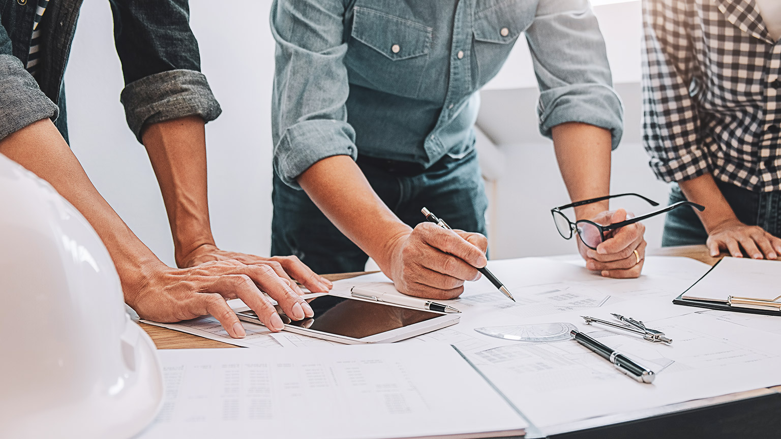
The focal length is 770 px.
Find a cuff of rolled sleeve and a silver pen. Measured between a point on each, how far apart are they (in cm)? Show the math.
Cuff of rolled sleeve: pixel (168, 98), depth: about 84.6 cm
Silver pen: pixel (401, 300), depth: about 73.5 cm
Gap in the image plane: about 32.9 cm
Depth gap = 84.6 - 73.5 = 11.1 cm
Straight-line distance = sqrt(gap in the image plane^2 + depth gap^2) = sqrt(32.9^2 + 11.1^2) = 34.7 cm
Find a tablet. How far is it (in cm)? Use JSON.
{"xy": [359, 321], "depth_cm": 64.4}
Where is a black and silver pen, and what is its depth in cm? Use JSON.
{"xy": [480, 270], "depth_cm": 74.3}
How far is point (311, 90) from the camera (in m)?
0.87
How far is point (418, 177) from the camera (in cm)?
109.3
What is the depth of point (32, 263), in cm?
44.9
